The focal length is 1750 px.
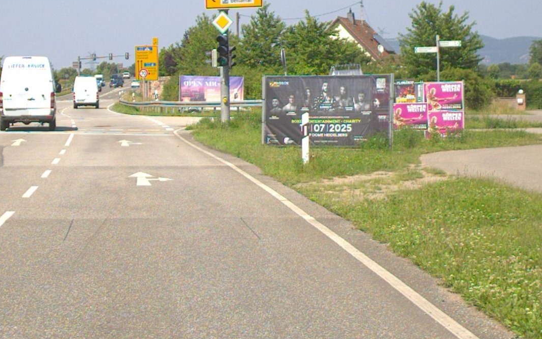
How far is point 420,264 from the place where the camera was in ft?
50.7

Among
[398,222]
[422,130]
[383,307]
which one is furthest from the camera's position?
[422,130]

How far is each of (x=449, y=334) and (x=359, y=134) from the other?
31993 millimetres

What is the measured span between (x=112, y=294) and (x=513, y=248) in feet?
16.4

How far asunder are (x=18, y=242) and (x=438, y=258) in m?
4.66

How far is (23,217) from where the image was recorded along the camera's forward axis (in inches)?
827

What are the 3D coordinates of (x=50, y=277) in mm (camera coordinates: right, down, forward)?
(-1809, 881, 14344)

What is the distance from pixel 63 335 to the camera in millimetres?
10930

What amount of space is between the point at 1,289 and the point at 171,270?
196 cm

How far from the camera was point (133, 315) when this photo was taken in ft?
38.7

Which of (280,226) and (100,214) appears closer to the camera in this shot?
(280,226)

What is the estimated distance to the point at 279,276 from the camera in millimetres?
14475

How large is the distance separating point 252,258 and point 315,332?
4.97 m

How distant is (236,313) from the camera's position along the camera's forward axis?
12.0 m

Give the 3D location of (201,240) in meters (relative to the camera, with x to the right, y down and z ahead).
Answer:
(-0.71, 0.73, 17.97)

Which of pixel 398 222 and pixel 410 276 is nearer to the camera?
pixel 410 276

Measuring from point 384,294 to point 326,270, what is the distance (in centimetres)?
186

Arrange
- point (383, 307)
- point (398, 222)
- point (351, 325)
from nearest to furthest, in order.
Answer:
point (351, 325) → point (383, 307) → point (398, 222)

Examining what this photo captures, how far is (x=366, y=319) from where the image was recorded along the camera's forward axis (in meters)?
11.7

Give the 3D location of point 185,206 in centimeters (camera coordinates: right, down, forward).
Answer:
(-113, 49, 2330)

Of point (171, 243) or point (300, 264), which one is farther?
point (171, 243)

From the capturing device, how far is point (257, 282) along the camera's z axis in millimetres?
14018

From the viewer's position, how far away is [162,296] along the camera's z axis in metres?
13.1
